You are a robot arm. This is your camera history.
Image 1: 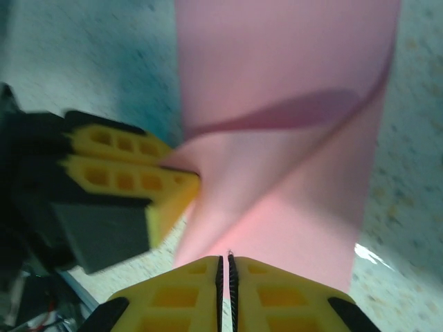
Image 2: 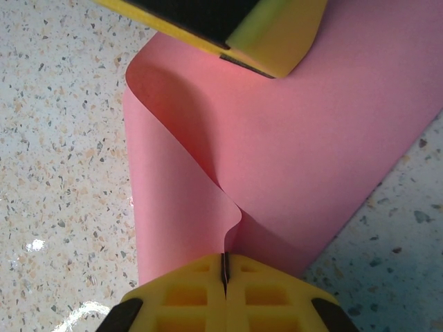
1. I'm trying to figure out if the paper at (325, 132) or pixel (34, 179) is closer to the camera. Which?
paper at (325, 132)
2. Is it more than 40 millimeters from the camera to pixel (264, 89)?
yes
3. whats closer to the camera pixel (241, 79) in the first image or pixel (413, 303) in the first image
pixel (413, 303) in the first image
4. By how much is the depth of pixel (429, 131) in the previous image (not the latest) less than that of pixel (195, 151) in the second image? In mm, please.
22
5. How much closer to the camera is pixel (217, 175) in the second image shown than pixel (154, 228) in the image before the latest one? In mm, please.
23
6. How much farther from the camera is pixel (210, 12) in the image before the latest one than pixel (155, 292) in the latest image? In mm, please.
55
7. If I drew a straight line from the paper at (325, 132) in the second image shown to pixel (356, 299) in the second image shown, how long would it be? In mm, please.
52
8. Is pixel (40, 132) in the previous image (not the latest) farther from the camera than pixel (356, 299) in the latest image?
yes
